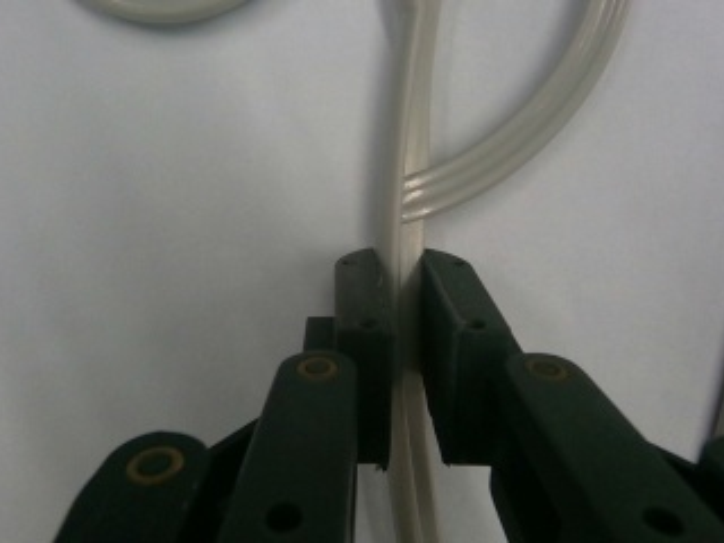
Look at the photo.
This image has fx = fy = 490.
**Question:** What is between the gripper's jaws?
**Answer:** A pale, narrow strip is between the gripper's dark jaws.

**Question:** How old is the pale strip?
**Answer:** Can't tell from a photo.

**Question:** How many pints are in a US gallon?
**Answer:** There are 8 US pints in a US gallon.

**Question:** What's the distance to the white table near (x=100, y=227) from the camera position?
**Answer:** 0.108 metres

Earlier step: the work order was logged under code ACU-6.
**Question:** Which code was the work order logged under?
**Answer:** ACU-6

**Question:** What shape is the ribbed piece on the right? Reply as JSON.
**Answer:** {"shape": "curved"}

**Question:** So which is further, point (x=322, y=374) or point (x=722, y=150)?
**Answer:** Point (x=722, y=150)

